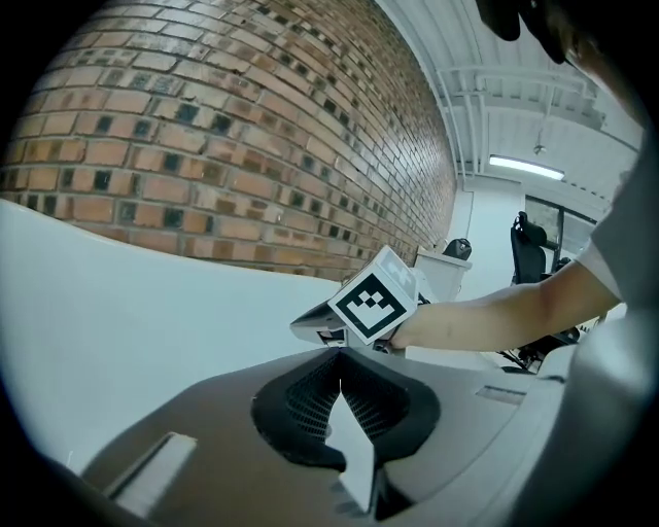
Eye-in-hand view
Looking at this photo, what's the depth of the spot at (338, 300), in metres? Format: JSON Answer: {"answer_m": 0.15}
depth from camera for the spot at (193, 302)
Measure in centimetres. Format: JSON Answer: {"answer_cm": 27}
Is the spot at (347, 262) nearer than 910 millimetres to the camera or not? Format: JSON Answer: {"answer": true}
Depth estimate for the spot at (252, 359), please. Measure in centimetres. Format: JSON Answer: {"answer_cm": 38}
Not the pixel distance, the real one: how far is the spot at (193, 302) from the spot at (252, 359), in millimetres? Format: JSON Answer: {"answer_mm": 233}
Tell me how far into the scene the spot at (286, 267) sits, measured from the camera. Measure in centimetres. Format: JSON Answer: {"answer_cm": 48}
